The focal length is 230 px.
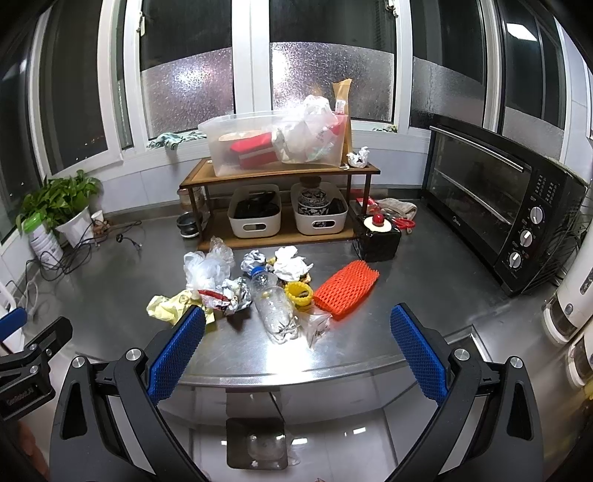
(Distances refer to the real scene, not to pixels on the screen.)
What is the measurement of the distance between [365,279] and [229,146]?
414 mm

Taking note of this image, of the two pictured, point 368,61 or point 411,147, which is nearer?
point 368,61

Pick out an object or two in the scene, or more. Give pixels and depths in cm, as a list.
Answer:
- table (426, 296): 43.4 cm

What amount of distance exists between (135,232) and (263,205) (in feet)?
1.568

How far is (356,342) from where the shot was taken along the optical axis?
365mm

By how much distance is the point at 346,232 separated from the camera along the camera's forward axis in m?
0.620

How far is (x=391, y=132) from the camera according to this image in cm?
67.3

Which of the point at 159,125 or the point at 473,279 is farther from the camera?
the point at 159,125

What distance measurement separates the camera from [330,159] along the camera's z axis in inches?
19.58

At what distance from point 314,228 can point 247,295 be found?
0.263 m

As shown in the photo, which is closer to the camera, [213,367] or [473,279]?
[213,367]

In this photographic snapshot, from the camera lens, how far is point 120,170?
61.7 centimetres

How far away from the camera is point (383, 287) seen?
46.6cm

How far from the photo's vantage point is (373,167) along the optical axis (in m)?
0.519

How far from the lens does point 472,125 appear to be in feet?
1.468

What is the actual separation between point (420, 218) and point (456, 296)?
351 mm

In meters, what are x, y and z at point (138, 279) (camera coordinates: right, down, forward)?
(-0.411, 0.092, 0.488)

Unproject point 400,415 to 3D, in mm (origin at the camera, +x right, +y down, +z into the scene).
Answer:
(416, 681, 646)
